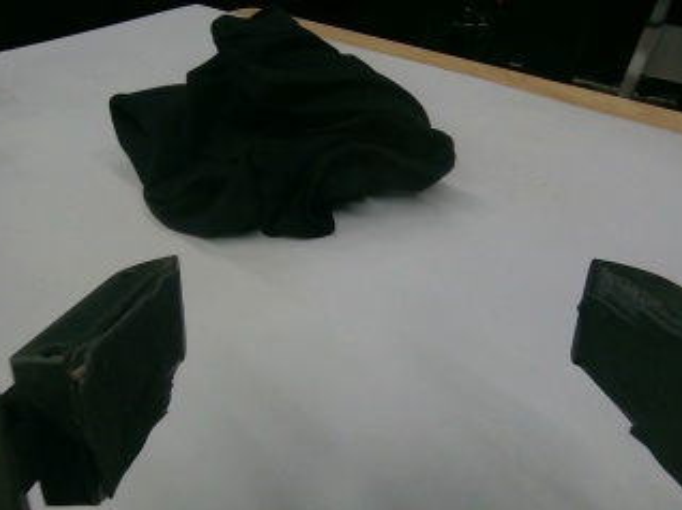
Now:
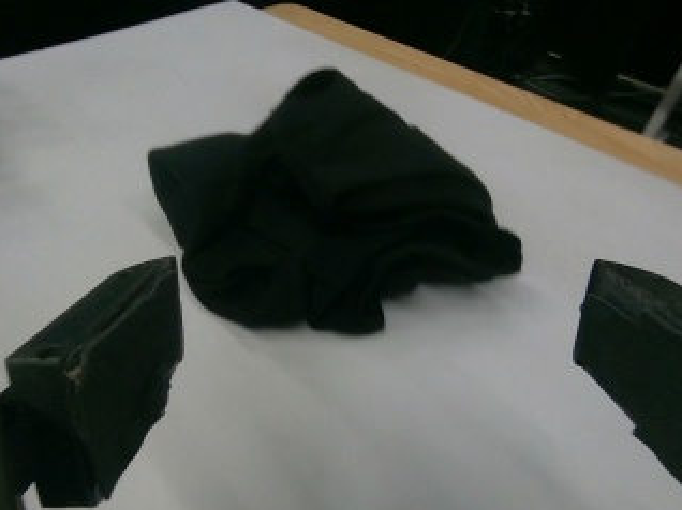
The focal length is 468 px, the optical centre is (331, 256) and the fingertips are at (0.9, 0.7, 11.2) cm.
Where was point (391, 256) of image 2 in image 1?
[332, 153]
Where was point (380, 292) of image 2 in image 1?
[326, 192]
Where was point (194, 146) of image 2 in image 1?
[153, 92]
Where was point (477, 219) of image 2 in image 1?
[410, 122]
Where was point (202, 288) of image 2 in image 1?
[161, 208]
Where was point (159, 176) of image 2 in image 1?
[121, 122]
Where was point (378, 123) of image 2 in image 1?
[315, 48]
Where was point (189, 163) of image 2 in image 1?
[148, 103]
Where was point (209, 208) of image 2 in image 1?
[166, 137]
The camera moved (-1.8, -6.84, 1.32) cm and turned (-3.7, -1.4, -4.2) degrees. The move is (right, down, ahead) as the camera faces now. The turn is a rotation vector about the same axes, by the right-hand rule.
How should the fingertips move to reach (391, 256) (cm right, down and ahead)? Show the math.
Match in image 1: (332, 153)
Lens distortion: small
With the camera's turn undone = (332, 153) rotated by (3.7, 1.4, 4.2) degrees = (352, 122)
Parallax in y = 122 - 256 = -134 px
Pixels from centre = 122 - 256 = -134 px
Depth = (focal length * move down - pixels from centre * move ahead) / parallax = (468 * (-6.84) - (-134) * 1.32) / (-134) = (-3201.12 - (-176.88)) / (-134) = -3024.24 / (-134) = 22.6 cm
Right of the camera = (x - centre x) * depth / focal length = (391 - 331) * 22.6 / 468 = 2.9 cm
Down from the camera = (y - centre y) * depth / focal length = (256 - 256) * 22.6 / 468 = 0.0 cm
From the fingertips = (right, down, depth) - fingertips = (2.9, 0.0, 22.6) - (0.9, 0.7, 11.2) = (2.0, -0.7, 11.4) cm
Between the fingers? no
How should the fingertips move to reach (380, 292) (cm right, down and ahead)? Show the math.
Match in image 1: (326, 192)
Lens distortion: small
With the camera's turn undone = (326, 192) rotated by (3.7, 1.4, 4.2) degrees = (343, 161)
Parallax in y = 161 - 292 = -131 px
Pixels from centre = 161 - 256 = -95 px
Depth = (focal length * move down - pixels from centre * move ahead) / parallax = (468 * (-6.84) - (-95) * 1.32) / (-131) = (-3201.12 - (-125.4)) / (-131) = -3075.72 / (-131) = 23.5 cm
Right of the camera = (x - centre x) * depth / focal length = (380 - 331) * 23.5 / 468 = 2.5 cm
Down from the camera = (y - centre y) * depth / focal length = (292 - 256) * 23.5 / 468 = 1.8 cm
From the fingertips = (right, down, depth) - fingertips = (2.5, 1.8, 23.5) - (0.9, 0.7, 11.2) = (1.6, 1.1, 12.3) cm
Between the fingers? no
